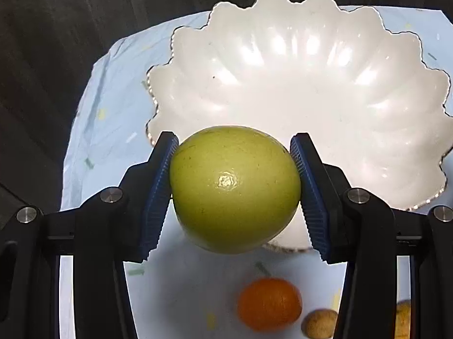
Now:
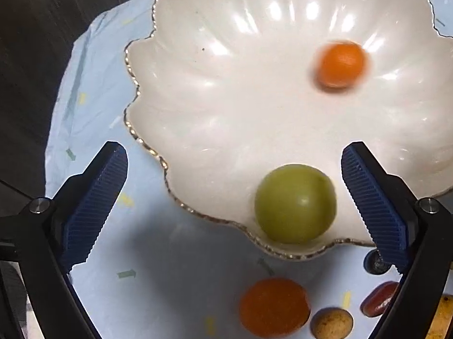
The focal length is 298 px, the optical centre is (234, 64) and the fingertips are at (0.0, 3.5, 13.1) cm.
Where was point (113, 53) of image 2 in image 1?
[132, 75]
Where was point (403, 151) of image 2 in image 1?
[386, 170]
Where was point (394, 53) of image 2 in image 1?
[384, 85]
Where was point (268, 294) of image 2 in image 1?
[263, 291]
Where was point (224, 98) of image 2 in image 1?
[231, 120]
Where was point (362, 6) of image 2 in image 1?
[357, 42]
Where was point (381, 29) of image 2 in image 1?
[373, 63]
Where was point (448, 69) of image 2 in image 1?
[432, 99]
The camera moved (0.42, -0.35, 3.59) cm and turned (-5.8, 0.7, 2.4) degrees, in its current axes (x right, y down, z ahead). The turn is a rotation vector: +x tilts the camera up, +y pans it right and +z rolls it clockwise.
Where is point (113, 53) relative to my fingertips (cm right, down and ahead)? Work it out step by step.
In image 1: (132, 75)
Lens distortion: too large to triangulate
Estimated depth ~ 30.6 cm
Right of the camera ~ -13.2 cm
Down from the camera ~ -1.1 cm
From the fingertips = (right, down, depth) - fingertips = (-13.2, -1.1, 30.6) - (0.0, 3.5, 13.1) = (-13.2, -4.6, 17.5) cm
Between the fingers? no
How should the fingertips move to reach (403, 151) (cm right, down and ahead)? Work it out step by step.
In image 1: (386, 170)
Lens distortion: too large to triangulate
Estimated depth ~ 20.8 cm
Right of the camera ~ 13.8 cm
Down from the camera ~ 7.1 cm
From the fingertips = (right, down, depth) - fingertips = (13.8, 7.1, 20.8) - (0.0, 3.5, 13.1) = (13.8, 3.6, 7.7) cm
Between the fingers? no
